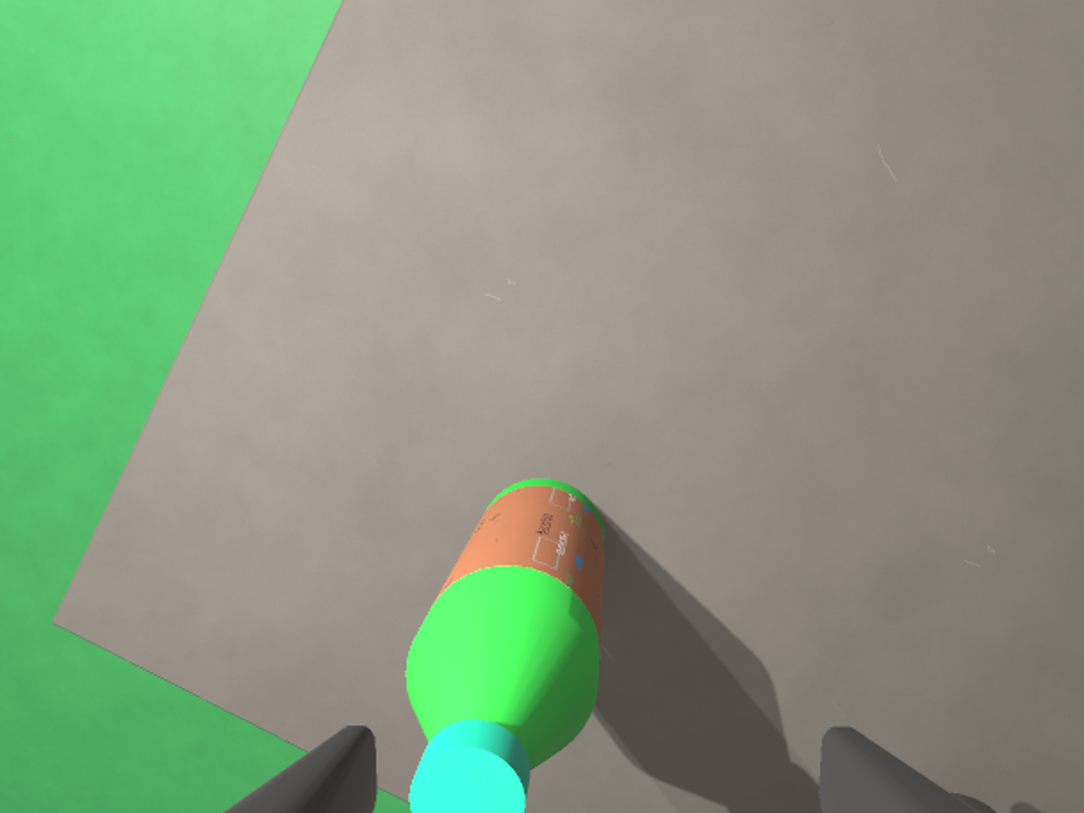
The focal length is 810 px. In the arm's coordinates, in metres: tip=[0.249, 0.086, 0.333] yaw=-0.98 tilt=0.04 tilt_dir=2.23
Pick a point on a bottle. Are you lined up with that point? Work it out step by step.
Bottle: pixel (507, 662)
Spot straight below the gripper: (612, 421)
Gap right in the picture ≈ -0.029 m
Gap up in the picture ≈ -0.042 m
Picture right, in the arm's axes = (cos(yaw), sin(yaw)) = (cos(-0.98), sin(-0.98)) = (0.557, -0.830)
Picture up, in the arm's axes = (-sin(yaw), cos(yaw)) = (0.830, 0.557)
Move = gap right · picture right + gap up · picture up = -0.029 · (0.557, -0.830) + (-0.042) · (0.830, 0.557) = (-0.051, 0.001) m
Goal = tip + move = (0.249, 0.086) + (-0.051, 0.001) = (0.198, 0.087) m
Distance to move = √((-0.051)² + 0.001²) = 0.051 m
Lined up (within 0.02 m)? 0.051 ≥ 0.02, so no
